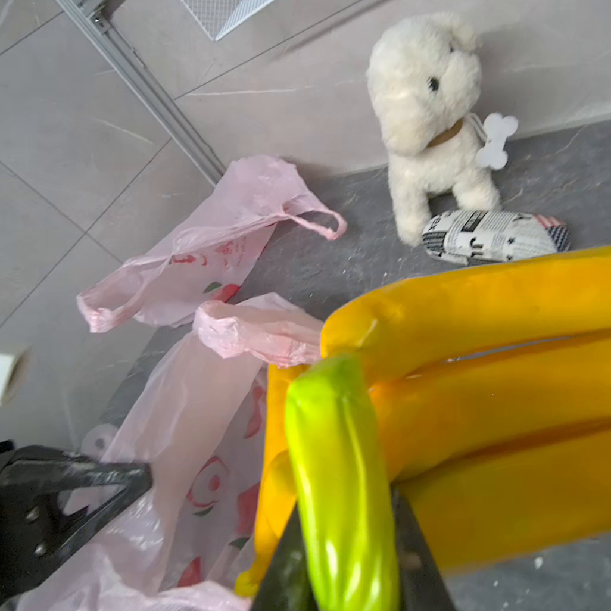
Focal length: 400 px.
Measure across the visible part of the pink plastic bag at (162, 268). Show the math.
True span ~ 34.4 cm
Edge pixels: (82, 314), (306, 187)
Apparent span = sqrt((306 - 82)**2 + (314 - 187)**2) = 257 px
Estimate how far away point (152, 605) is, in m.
0.260
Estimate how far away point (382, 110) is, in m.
0.396
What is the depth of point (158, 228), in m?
0.836
